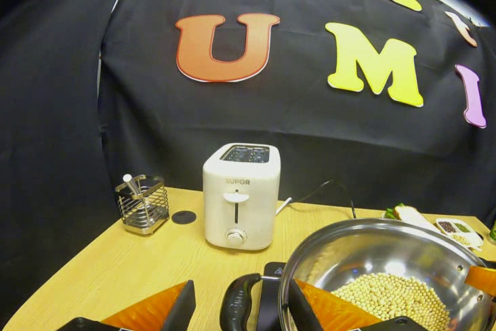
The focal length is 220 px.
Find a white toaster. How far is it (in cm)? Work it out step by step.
Location: (241, 168)
Edges: (203, 193), (277, 199)
Span in the image = √((277 - 203)² + (199 - 193)²) = 74 px
Actual span ≈ 10.8 cm
Depth = focal length × actual span / span in the image = 220 × 10.8 / 74 = 32.1 cm
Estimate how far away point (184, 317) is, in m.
0.108
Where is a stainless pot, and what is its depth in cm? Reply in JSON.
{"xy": [362, 246], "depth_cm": 22.2}
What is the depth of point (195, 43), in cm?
45.5
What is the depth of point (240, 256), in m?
0.333
